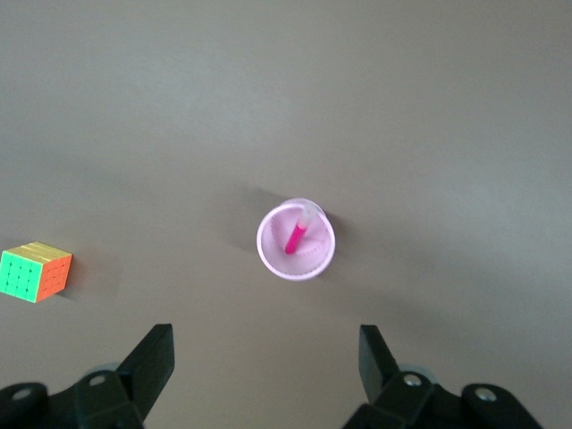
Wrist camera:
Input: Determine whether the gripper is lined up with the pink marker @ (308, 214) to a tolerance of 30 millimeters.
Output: No.
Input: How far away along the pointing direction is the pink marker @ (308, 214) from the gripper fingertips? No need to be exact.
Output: It's 222 millimeters.
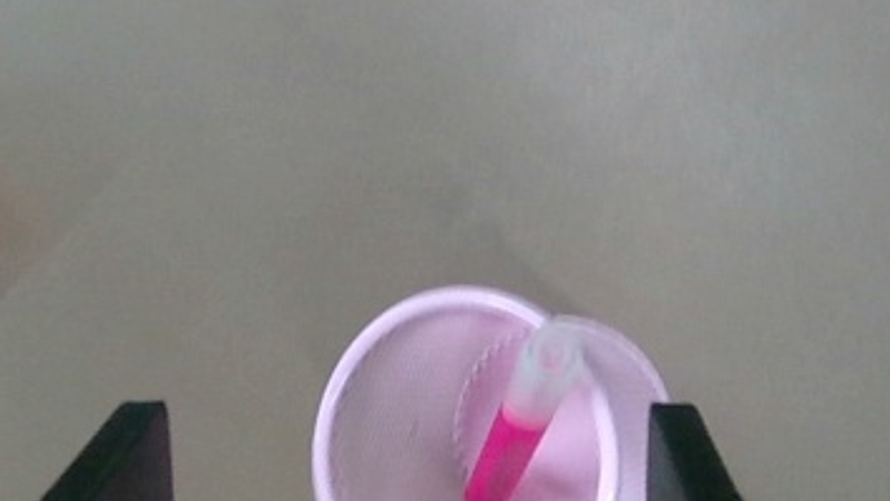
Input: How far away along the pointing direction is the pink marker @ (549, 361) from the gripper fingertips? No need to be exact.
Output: It's 84 millimeters.
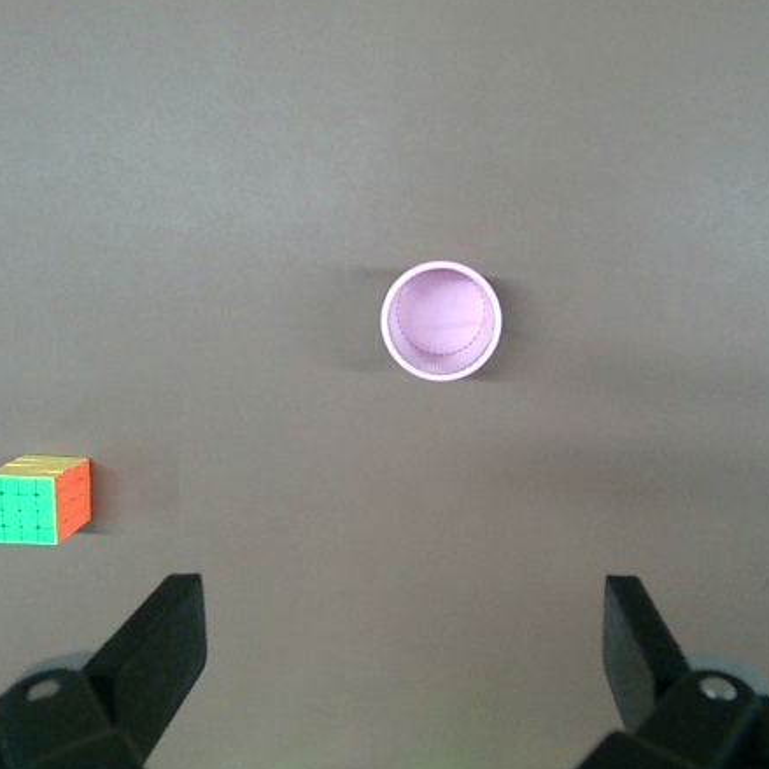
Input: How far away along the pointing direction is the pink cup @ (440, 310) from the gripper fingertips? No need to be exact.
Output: It's 443 millimeters.
